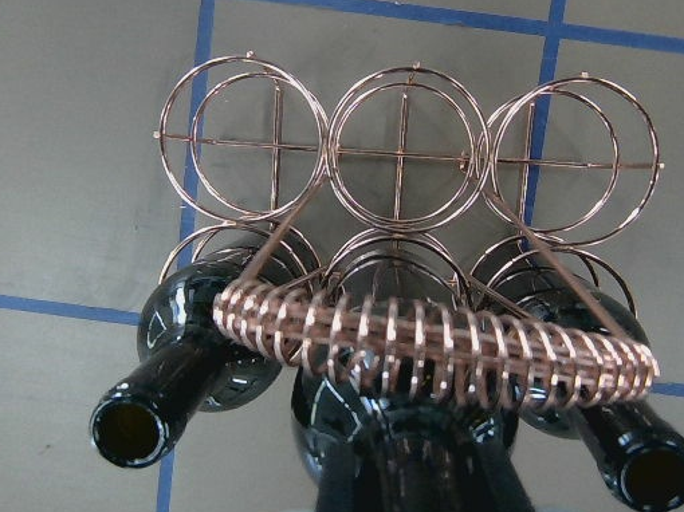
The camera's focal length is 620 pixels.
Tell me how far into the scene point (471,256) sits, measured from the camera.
I'd estimate 43.3 centimetres.
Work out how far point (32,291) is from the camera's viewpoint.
Maybe 46.8 centimetres.
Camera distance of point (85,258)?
It's 46.1 centimetres away.
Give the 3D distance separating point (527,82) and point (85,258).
Close to 33.8 centimetres.
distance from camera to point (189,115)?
43.8 centimetres.
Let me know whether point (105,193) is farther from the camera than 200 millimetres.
Yes
